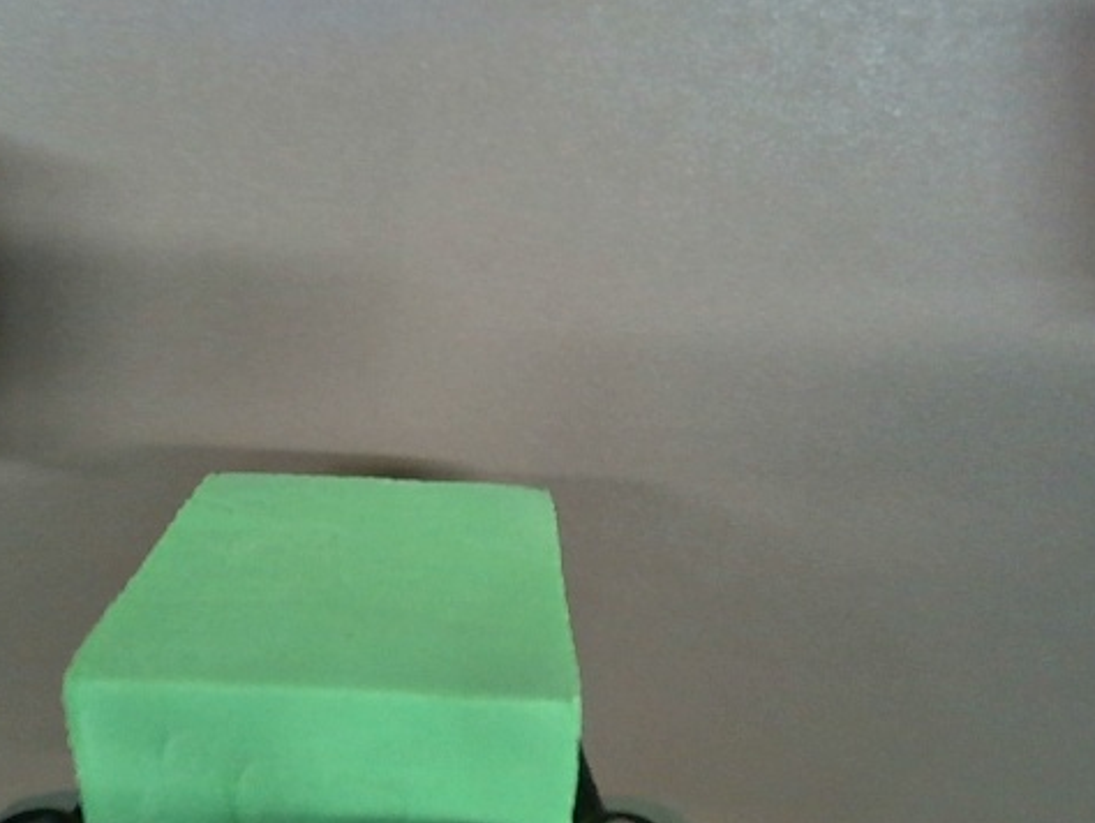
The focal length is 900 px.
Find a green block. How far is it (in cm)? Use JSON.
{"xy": [324, 697], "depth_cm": 10.0}
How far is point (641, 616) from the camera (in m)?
0.20
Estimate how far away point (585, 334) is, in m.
0.18
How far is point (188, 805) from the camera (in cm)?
10.5
